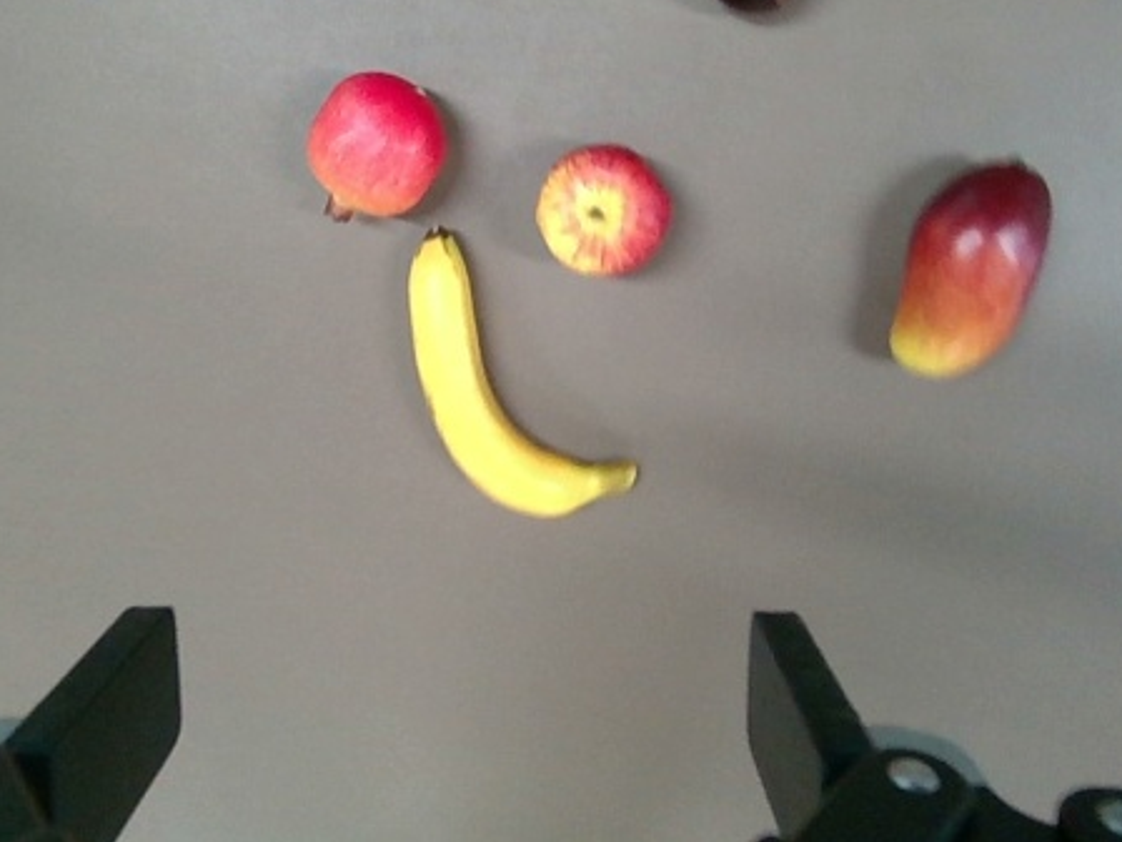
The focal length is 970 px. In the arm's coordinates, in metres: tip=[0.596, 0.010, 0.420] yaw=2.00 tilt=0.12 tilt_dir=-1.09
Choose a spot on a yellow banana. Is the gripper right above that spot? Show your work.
Yellow banana: pixel (479, 399)
Spot straight below the gripper: (592, 331)
Offset right in the picture ≈ -0.065 m
Offset up in the picture ≈ -0.036 m
Picture right, in the arm's axes = (cos(yaw), sin(yaw)) = (cos(2.00), sin(2.00)) = (-0.416, 0.909)
Picture up, in the arm's axes = (-sin(yaw), cos(yaw)) = (-0.909, -0.416)
Move = offset right · picture right + offset up · picture up = -0.065 · (-0.416, 0.909) + (-0.036) · (-0.909, -0.416) = (0.060, -0.044) m
Target = tip + move = (0.596, 0.010) + (0.060, -0.044) = (0.656, -0.034) m
Length of the move = √(0.060² + (-0.044)²) = 0.074 m
Lined up (within 0.02 m)? 0.074 ≥ 0.02, so no
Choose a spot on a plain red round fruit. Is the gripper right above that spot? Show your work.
Plain red round fruit: pixel (376, 149)
Spot straight below the gripper: (592, 331)
Offset right in the picture ≈ -0.111 m
Offset up in the picture ≈ 0.108 m
Picture right, in the arm's axes = (cos(yaw), sin(yaw)) = (cos(2.00), sin(2.00)) = (-0.416, 0.909)
Picture up, in the arm's axes = (-sin(yaw), cos(yaw)) = (-0.909, -0.416)
Move = offset right · picture right + offset up · picture up = -0.111 · (-0.416, 0.909) + 0.108 · (-0.909, -0.416) = (-0.052, -0.146) m
Target = tip + move = (0.596, 0.010) + (-0.052, -0.146) = (0.544, -0.136) m
Length of the move = √((-0.052)² + (-0.146)²) = 0.155 m
Lined up (within 0.02 m)? 0.155 ≥ 0.02, so no
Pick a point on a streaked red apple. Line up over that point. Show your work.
Streaked red apple: pixel (604, 211)
Spot straight below the gripper: (592, 331)
Offset right in the picture ≈ 0.010 m
Offset up in the picture ≈ 0.072 m
Picture right, in the arm's axes = (cos(yaw), sin(yaw)) = (cos(2.00), sin(2.00)) = (-0.416, 0.909)
Picture up, in the arm's axes = (-sin(yaw), cos(yaw)) = (-0.909, -0.416)
Move = offset right · picture right + offset up · picture up = 0.010 · (-0.416, 0.909) + 0.072 · (-0.909, -0.416) = (-0.070, -0.021) m
Target = tip + move = (0.596, 0.010) + (-0.070, -0.021) = (0.526, -0.011) m
Length of the move = √((-0.070)² + (-0.021)²) = 0.073 m
Lined up already (within 0.02 m)? 0.073 ≥ 0.02, so no
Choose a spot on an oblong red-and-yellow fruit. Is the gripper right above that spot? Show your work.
Oblong red-and-yellow fruit: pixel (972, 269)
Spot straight below the gripper: (592, 331)
Offset right in the picture ≈ 0.201 m
Offset up in the picture ≈ 0.040 m
Picture right, in the arm's axes = (cos(yaw), sin(yaw)) = (cos(2.00), sin(2.00)) = (-0.416, 0.909)
Picture up, in the arm's axes = (-sin(yaw), cos(yaw)) = (-0.909, -0.416)
Move = offset right · picture right + offset up · picture up = 0.201 · (-0.416, 0.909) + 0.040 · (-0.909, -0.416) = (-0.120, 0.166) m
Target = tip + move = (0.596, 0.010) + (-0.120, 0.166) = (0.476, 0.176) m
Length of the move = √((-0.120)² + 0.166²) = 0.205 m
Lined up (within 0.02 m)? 0.205 ≥ 0.02, so no
